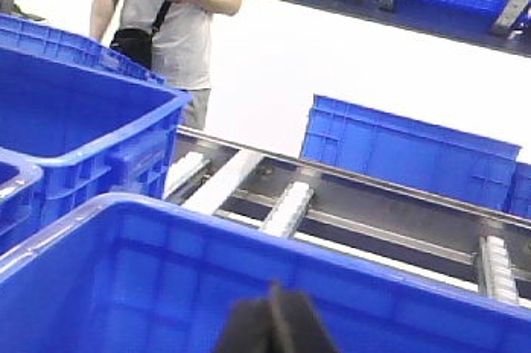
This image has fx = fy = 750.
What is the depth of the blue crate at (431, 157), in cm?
151.4
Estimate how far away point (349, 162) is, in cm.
157.5
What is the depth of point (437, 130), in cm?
154.1
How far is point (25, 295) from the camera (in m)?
0.42
